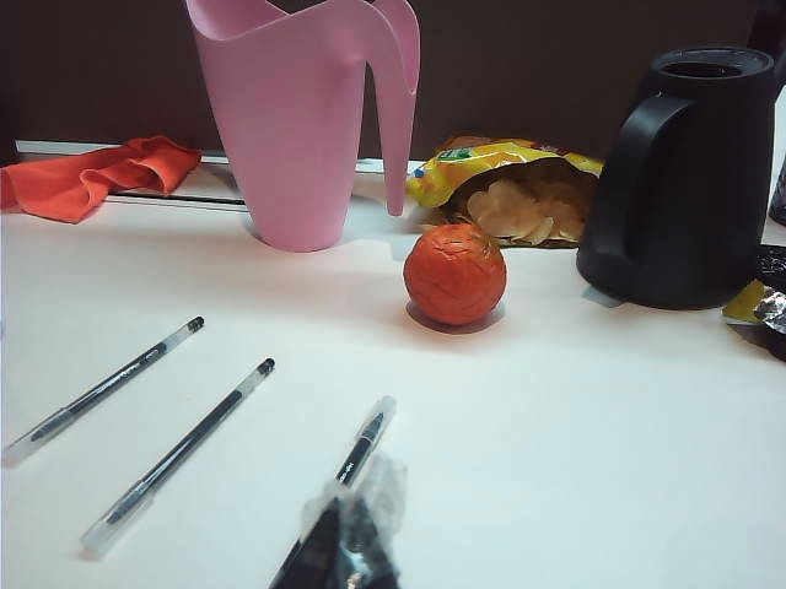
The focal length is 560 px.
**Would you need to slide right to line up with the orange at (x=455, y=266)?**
yes

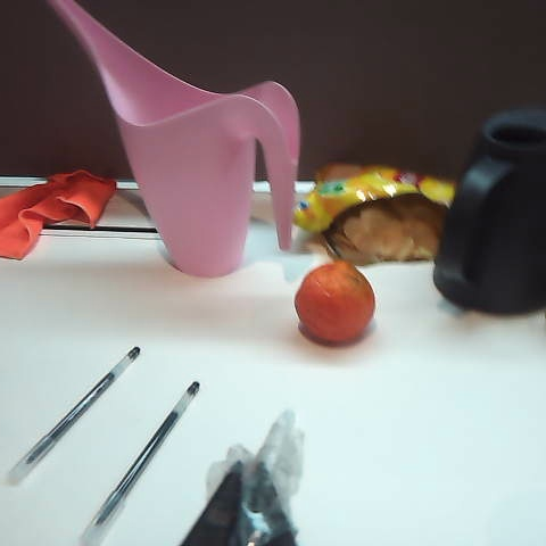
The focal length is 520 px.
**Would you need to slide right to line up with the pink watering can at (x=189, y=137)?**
no

